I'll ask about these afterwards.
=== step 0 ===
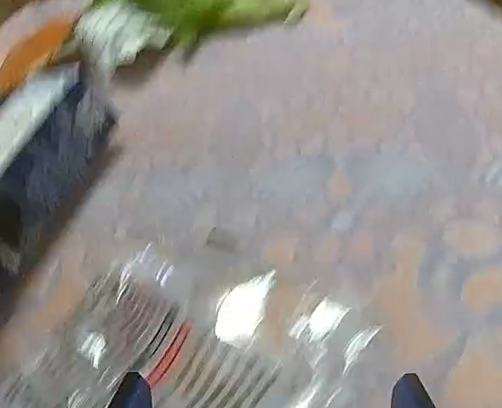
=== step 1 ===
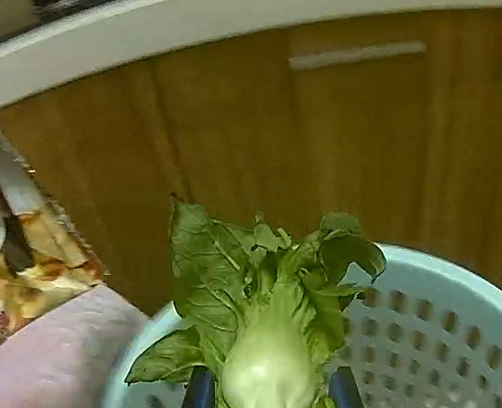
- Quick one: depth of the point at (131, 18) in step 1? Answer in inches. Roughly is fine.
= 15
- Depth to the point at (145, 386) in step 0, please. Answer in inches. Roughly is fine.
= 4
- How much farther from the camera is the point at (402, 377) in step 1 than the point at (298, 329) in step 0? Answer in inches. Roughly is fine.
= 7
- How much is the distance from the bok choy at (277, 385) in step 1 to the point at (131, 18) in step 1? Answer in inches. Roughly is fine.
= 15
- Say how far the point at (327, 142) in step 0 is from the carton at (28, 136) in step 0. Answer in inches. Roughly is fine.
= 5
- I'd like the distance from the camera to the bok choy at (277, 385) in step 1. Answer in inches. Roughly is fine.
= 4
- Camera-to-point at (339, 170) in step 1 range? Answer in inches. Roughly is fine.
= 21
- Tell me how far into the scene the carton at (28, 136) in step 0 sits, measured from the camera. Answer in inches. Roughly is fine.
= 8
